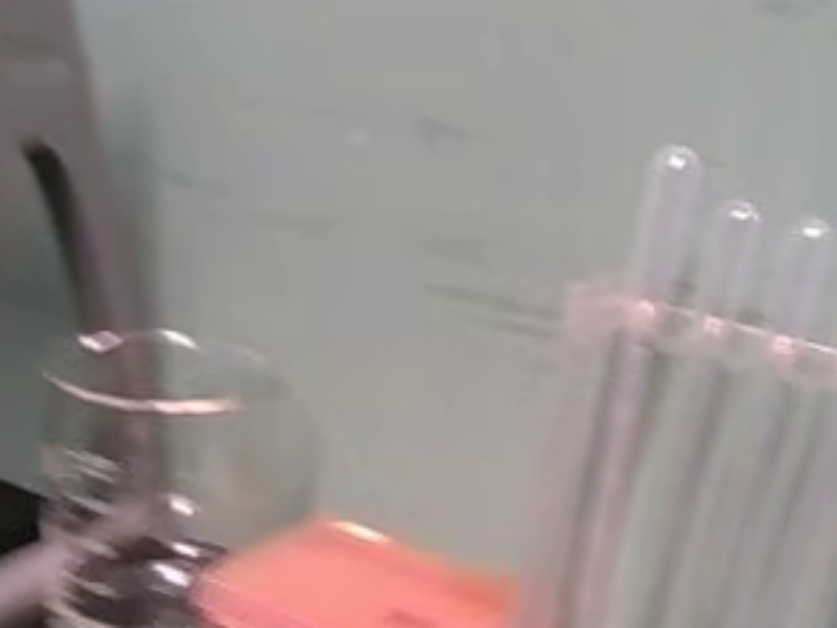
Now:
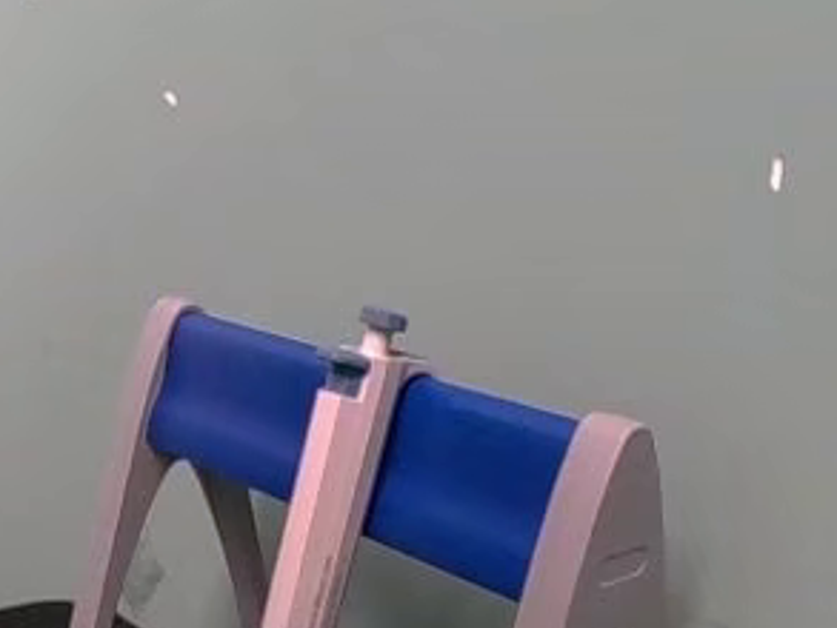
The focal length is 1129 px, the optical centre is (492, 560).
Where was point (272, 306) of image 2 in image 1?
out of view
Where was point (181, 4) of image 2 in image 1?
out of view
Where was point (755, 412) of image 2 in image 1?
out of view
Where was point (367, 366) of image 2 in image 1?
out of view
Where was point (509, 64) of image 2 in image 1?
out of view
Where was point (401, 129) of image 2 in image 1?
out of view
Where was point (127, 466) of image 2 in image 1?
out of view
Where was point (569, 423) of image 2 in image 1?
out of view
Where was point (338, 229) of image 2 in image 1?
out of view
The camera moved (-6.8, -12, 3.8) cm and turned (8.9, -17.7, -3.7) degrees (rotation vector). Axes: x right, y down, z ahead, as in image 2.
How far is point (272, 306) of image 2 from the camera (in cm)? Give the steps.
Same point in image 1: out of view, so can't triangulate
Depth ≈ 65.9 cm
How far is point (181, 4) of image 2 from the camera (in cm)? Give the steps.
Same point in image 1: out of view, so can't triangulate
Depth ≈ 66.7 cm
